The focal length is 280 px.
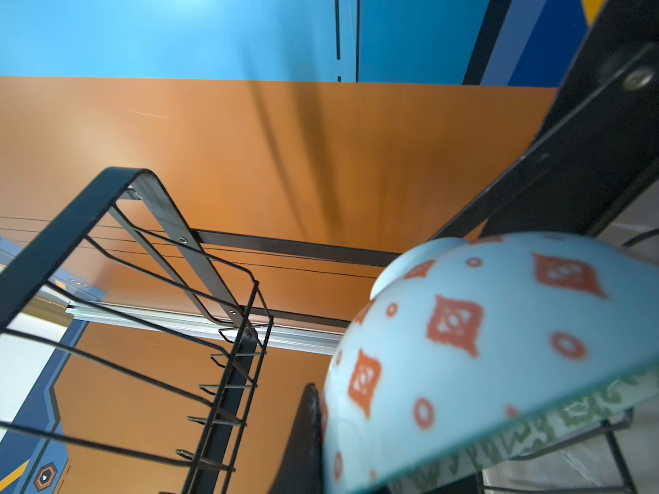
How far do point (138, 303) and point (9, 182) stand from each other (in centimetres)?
45.0

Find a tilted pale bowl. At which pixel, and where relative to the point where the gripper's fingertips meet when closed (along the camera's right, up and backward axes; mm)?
[499, 342], offset (31, 33, 48)

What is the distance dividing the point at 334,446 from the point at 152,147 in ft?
0.916

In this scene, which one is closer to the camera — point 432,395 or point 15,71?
point 432,395

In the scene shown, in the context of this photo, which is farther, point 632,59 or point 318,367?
point 318,367

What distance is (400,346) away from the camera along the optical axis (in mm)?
58

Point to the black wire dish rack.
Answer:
(50,239)

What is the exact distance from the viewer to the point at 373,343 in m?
0.064

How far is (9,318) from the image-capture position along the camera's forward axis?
8.7cm

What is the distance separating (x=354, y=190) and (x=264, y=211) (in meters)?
0.109

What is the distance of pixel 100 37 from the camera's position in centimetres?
17.5

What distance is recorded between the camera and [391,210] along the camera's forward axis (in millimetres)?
275

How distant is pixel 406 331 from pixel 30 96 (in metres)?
0.334

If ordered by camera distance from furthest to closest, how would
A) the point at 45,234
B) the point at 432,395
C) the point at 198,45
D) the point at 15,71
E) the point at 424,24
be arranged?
the point at 15,71, the point at 198,45, the point at 424,24, the point at 45,234, the point at 432,395

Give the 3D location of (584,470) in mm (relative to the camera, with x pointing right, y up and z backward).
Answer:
(135, -111, -150)

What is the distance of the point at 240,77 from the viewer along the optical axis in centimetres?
18.3

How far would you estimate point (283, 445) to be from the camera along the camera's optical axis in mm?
622

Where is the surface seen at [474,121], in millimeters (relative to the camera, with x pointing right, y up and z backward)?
(98, 80, -186)

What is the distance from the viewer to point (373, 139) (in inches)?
8.25
